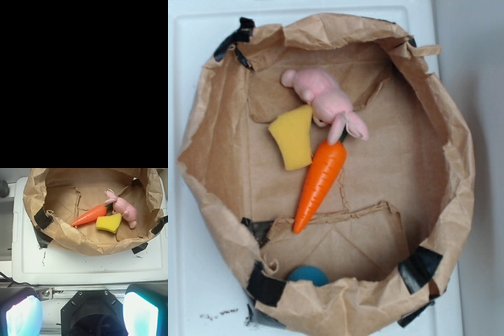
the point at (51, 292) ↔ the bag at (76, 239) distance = 16.9 centimeters
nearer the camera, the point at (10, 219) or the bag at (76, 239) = the bag at (76, 239)
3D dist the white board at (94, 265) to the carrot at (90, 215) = 12.5 centimeters
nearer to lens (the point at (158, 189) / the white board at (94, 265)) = the point at (158, 189)
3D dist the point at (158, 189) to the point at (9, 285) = 40.1 centimeters
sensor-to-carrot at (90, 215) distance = 28.0 centimeters
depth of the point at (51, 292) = 27.6 centimeters
